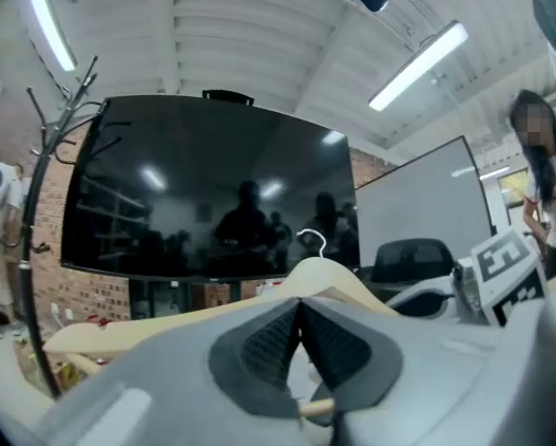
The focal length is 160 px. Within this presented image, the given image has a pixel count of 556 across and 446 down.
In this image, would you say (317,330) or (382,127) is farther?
(382,127)

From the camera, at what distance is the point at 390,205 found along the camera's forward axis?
40.59 inches

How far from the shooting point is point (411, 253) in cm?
48.7

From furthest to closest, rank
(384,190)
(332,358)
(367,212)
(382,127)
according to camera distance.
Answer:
(382,127)
(367,212)
(384,190)
(332,358)

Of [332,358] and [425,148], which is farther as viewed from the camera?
[425,148]

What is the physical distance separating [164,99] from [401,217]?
1481 mm

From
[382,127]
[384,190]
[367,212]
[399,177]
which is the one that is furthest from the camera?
[382,127]

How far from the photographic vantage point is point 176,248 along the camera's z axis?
426mm

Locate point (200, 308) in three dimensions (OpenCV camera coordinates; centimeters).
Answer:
(-51.7, 56.2, 94.2)

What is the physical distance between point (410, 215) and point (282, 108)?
1.832 m

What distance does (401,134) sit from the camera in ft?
6.010

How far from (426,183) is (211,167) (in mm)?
1195

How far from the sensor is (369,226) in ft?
4.028

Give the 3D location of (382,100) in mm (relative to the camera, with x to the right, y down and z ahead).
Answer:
(953, -1145, 1073)

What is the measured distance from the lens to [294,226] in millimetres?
554

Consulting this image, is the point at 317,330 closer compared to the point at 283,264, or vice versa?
the point at 317,330

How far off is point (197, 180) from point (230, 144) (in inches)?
6.84

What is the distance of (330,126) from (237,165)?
194.0 centimetres

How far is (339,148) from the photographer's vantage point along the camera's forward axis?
2.269 feet

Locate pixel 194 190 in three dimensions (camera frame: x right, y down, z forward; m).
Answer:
(-0.260, -0.099, 0.465)

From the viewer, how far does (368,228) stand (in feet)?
4.065

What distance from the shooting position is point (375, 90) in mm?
1297

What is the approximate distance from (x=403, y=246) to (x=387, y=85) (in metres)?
1.408
